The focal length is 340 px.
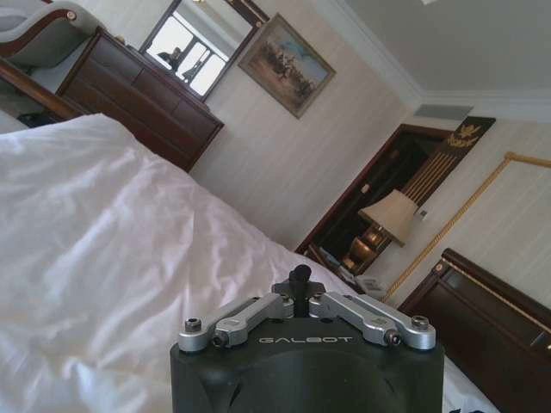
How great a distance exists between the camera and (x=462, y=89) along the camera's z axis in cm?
313.4

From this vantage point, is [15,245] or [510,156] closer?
[15,245]

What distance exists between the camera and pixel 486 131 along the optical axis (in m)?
2.679

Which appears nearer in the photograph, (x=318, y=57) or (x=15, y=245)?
(x=15, y=245)

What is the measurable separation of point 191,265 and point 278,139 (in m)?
2.905

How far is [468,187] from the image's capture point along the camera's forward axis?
98.53 inches

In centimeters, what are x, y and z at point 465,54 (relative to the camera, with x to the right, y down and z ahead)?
(150.2, -124.6, 268.2)

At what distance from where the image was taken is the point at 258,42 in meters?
3.203

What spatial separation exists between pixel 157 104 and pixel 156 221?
2.197 metres

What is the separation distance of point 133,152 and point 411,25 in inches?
104.97

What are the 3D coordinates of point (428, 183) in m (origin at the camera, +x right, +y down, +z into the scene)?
(1.273, -0.229, 2.843)

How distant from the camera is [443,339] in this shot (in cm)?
200.1

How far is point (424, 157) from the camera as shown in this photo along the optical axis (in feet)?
11.912

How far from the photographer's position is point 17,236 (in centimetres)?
49.0

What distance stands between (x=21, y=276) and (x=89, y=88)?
8.692 feet

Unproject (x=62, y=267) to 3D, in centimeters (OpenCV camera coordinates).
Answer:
(-32.3, 8.5, 50.8)

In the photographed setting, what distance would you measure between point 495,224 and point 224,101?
252.0 centimetres

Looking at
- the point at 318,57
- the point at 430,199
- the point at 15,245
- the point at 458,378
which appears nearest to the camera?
the point at 15,245

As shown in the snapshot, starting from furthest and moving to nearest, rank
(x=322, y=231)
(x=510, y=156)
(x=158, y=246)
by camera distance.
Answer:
(x=322, y=231) → (x=510, y=156) → (x=158, y=246)

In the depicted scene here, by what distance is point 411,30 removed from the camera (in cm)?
289.1

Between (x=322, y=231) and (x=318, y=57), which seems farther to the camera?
(x=322, y=231)

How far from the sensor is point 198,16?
118.60 inches

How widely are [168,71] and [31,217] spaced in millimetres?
2931
